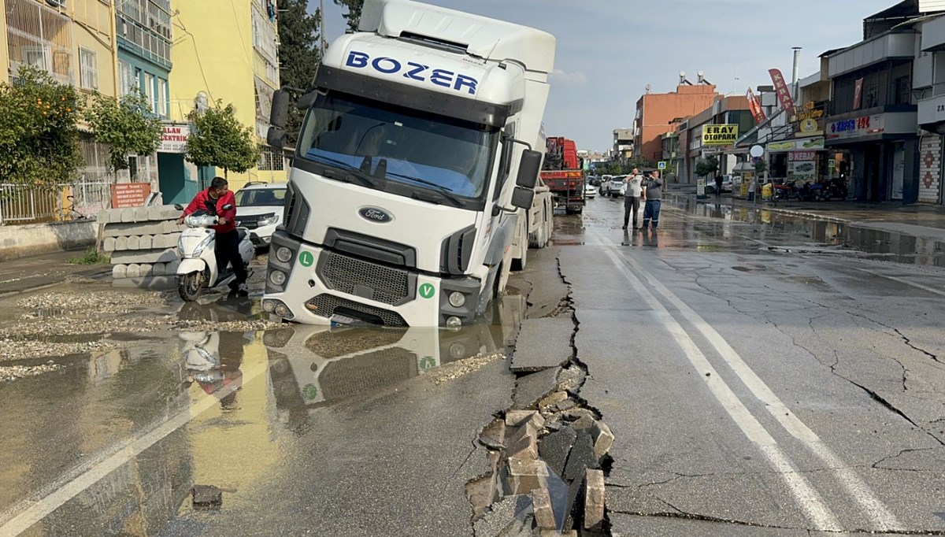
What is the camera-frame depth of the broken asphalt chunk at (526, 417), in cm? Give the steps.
Edge pixels: (504, 418), (544, 419)
Actual size parallel to the image plane ≈ 28.0 cm
Size in the image = √((544 - 504)² + (419 - 418)²) = 40 px
Focal length ≈ 810 px
Depth = focal length · actual size / size in the image = 810 · 28.0 / 40 = 567.0 cm
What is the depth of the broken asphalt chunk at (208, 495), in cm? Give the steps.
Edge pixels: (191, 496), (222, 496)
Actual size parallel to the image plane ≈ 16.2 cm
Size in the image = 222 - 191 = 31 px
Depth = focal length · actual size / size in the image = 810 · 16.2 / 31 = 423.3 cm
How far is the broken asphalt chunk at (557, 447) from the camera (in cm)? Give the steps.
Edge pixels: (569, 426), (552, 469)
Actual size parallel to the image plane ≈ 29.5 cm
Size in the image = √((569 - 552)² + (469 - 426)²) = 46 px
Depth = focal length · actual size / size in the image = 810 · 29.5 / 46 = 519.5 cm
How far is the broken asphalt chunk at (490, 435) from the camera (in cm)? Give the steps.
Edge pixels: (496, 417), (496, 449)
Actual size parallel to the image plane ≈ 21.4 cm
Size in the image = 449 - 417 = 32 px
Depth = focal length · actual size / size in the image = 810 · 21.4 / 32 = 541.7 cm
